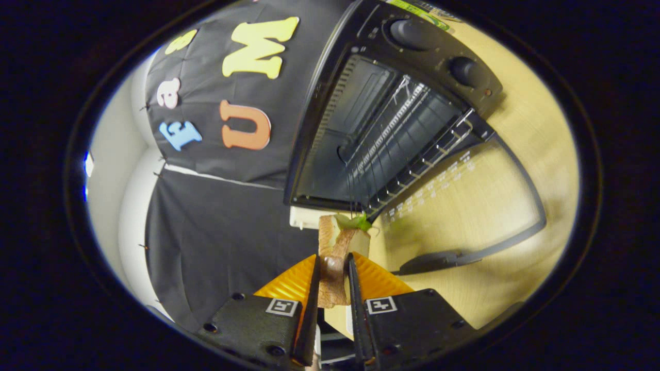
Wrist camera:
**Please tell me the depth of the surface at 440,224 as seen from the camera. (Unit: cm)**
20.1 cm

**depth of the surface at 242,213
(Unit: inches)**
38.1 in

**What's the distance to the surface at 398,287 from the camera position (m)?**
0.081 m

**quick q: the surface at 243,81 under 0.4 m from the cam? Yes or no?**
no

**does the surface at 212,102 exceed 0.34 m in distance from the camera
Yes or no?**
yes

